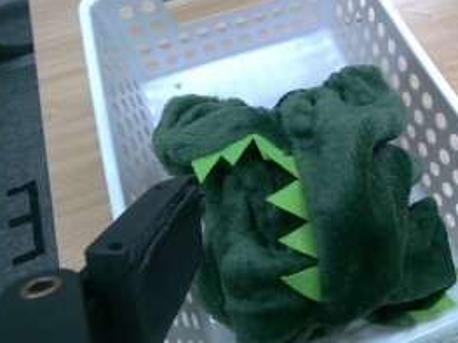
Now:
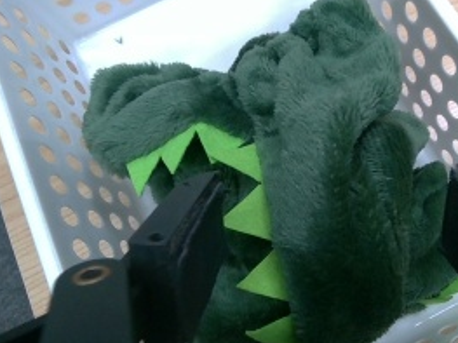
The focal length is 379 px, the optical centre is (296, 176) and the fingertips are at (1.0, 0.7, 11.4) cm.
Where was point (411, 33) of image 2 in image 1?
[413, 98]
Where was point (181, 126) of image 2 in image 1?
[241, 135]
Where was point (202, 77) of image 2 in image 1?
[254, 108]
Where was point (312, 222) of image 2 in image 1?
[342, 189]
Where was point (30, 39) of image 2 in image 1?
[119, 72]
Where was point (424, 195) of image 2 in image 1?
[418, 217]
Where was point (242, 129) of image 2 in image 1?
[285, 144]
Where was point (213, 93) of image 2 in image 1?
[265, 116]
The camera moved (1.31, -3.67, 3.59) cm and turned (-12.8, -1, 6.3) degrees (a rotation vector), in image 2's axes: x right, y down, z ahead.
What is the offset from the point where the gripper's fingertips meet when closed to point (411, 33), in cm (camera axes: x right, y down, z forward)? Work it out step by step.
Same point in image 1: (413, 98)
Lens distortion: small
Corrected for the turn = (413, 98) rotated by (12.8, 1, -6.3) degrees = (415, -11)
Shift in y = -11 − 33 = -44 px
Pixels from centre = -11 − 176 = -187 px
Depth = (focal length × move down − pixels from centre × move ahead) / shift = (379 × (-3.67) − (-187) × 3.59) / (-44) = (-1390.93 − (-671.33)) / (-44) = -719.6 / (-44) = 16.4 cm
Right of the camera = (x − centre x) × depth / focal length = (411 − 296) × 16.4 / 379 = 5.0 cm
Down from the camera = (y − centre y) × depth / focal length = (33 − 176) × 16.4 / 379 = -6.2 cm
Offset = (right, down, depth) − fingertips = (5.0, -6.2, 16.4) − (1.0, 0.7, 11.4) = (4.0, -6.9, 5.0) cm
Would the fingertips close on that exact spot? no
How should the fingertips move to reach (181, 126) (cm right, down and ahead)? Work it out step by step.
Same point in image 1: (241, 135)
Lens distortion: small
Corrected for the turn = (241, 135) rotated by (12.8, 1, -6.3) degrees = (236, 52)
Shift in y = 52 − 126 = -74 px
Pixels from centre = 52 − 176 = -124 px
Depth = (focal length × move down − pixels from centre × move ahead) / shift = (379 × (-3.67) − (-124) × 3.59) / (-74) = (-1390.93 − (-445.16)) / (-74) = -945.77 / (-74) = 12.8 cm
Right of the camera = (x − centre x) × depth / focal length = (181 − 296) × 12.8 / 379 = -3.9 cm
Down from the camera = (y − centre y) × depth / focal length = (126 − 176) × 12.8 / 379 = -1.7 cm
Offset = (right, down, depth) − fingertips = (-3.9, -1.7, 12.8) − (1.0, 0.7, 11.4) = (-4.9, -2.4, 1.4) cm
Would the fingertips close on that exact spot? no
